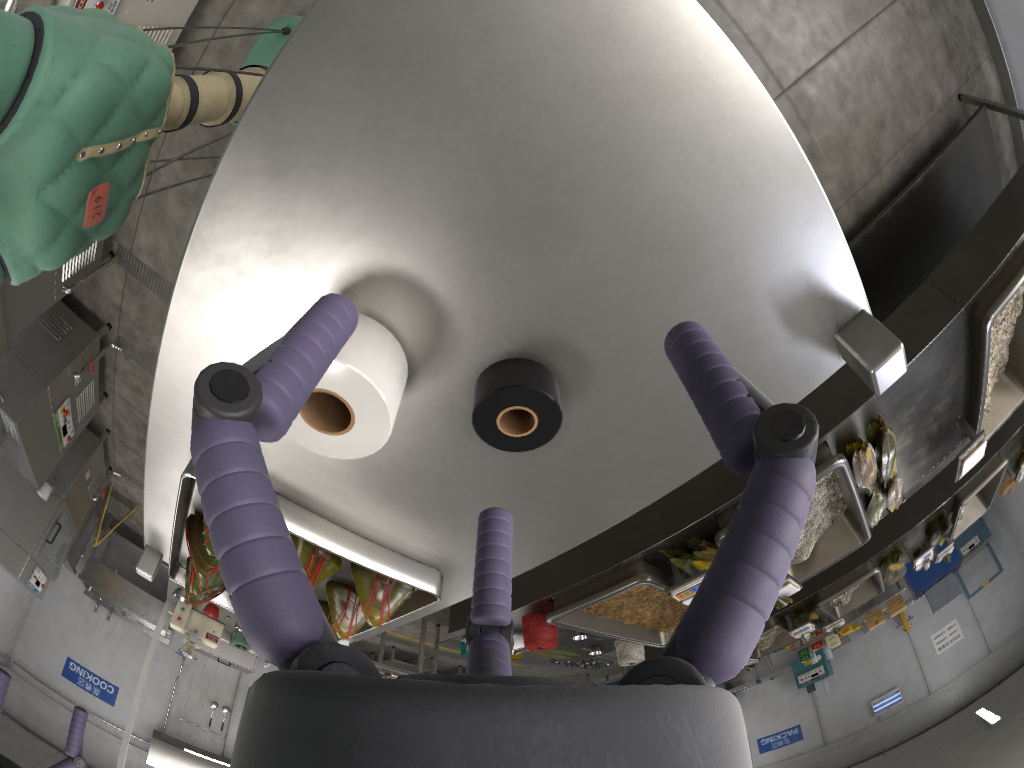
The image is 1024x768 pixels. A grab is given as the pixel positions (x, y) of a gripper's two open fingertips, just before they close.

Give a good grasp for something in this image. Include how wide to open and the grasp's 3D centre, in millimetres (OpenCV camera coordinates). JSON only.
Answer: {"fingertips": [[458, 399], [573, 395]], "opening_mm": 75, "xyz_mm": [3, 9, 271]}

